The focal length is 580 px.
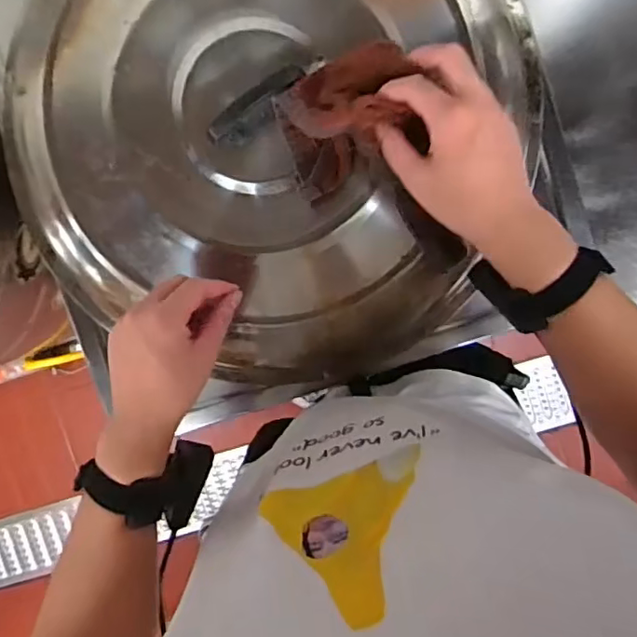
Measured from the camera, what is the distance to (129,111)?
1.750ft

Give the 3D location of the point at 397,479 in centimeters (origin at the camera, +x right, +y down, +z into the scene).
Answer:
(5.5, 11.3, 40.6)

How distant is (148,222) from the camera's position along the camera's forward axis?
21.72 inches

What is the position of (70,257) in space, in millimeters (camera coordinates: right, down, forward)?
(-255, -63, 595)

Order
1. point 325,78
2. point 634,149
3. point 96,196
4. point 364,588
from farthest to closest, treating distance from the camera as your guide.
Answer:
point 634,149 → point 96,196 → point 325,78 → point 364,588

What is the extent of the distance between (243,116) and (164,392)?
25.9cm

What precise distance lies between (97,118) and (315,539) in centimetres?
42.1

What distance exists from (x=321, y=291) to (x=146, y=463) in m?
0.48

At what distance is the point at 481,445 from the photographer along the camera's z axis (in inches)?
16.66

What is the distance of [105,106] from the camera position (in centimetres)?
53.5

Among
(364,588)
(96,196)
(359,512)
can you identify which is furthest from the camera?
(96,196)

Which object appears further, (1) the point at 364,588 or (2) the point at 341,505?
(2) the point at 341,505

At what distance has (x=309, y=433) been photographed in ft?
1.67

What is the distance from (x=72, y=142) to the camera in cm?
54.6

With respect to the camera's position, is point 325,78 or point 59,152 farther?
point 59,152

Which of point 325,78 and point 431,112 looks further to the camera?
point 325,78

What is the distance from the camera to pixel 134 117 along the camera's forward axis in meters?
0.53

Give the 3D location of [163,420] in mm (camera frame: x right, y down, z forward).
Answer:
(-121, 80, 452)

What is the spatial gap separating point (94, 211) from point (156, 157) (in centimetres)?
7.9

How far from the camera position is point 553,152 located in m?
0.68

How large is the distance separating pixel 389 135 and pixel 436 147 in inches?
1.82

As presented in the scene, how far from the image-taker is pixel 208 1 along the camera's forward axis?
47.5cm

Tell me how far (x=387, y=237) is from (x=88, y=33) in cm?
44.5
